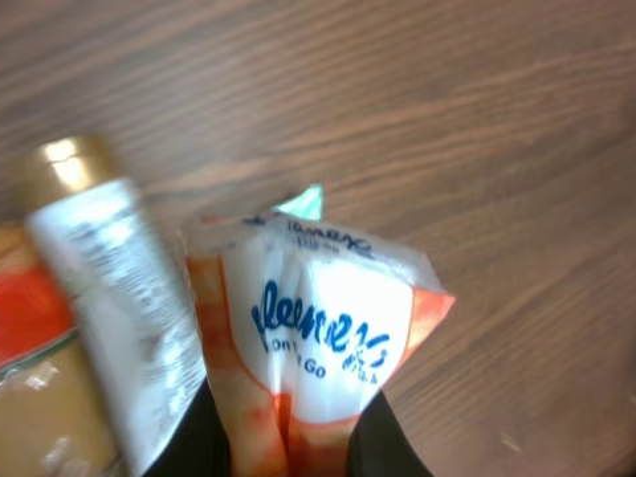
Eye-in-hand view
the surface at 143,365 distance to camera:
8.3 inches.
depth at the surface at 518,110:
13.3 inches.
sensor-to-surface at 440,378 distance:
12.9 inches.
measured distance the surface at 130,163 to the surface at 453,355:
10.3 inches.
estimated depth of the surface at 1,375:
7.5 inches.
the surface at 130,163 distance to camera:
9.4 inches.
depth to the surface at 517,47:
13.1 inches.
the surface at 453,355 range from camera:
13.0 inches.
